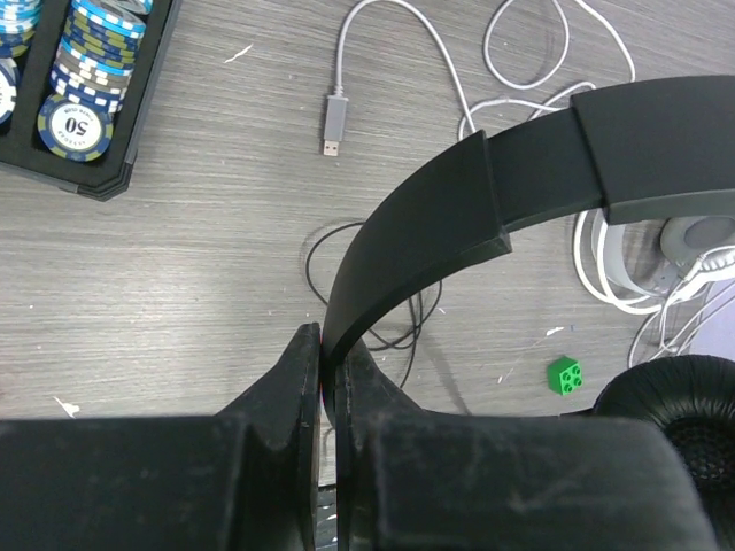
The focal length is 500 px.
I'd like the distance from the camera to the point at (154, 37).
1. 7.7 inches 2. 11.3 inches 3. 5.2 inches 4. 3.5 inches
2
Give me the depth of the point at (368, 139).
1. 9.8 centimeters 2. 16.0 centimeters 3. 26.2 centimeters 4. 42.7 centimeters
4
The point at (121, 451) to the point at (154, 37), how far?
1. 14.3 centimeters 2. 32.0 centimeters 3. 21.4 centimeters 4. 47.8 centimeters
2
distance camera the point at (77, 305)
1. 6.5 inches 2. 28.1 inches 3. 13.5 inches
3
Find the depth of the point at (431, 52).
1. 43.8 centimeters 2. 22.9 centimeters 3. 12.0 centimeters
1
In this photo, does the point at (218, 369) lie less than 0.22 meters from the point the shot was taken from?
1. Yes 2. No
2
